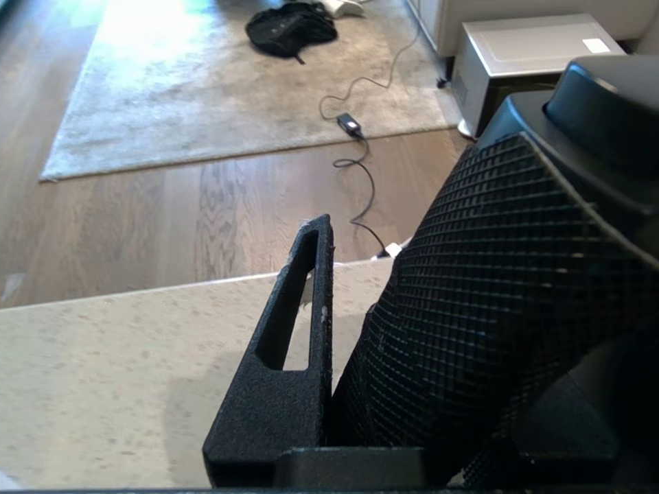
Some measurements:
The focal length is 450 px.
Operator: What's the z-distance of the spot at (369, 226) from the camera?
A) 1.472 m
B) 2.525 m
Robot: A)
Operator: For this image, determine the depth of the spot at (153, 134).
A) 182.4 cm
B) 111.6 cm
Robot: A)
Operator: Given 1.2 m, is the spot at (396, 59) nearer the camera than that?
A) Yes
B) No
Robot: B)
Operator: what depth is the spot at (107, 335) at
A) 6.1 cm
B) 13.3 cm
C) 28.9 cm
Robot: C)
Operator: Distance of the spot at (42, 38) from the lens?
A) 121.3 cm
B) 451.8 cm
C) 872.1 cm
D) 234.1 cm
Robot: D)
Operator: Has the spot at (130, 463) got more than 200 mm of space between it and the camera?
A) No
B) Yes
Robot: B)
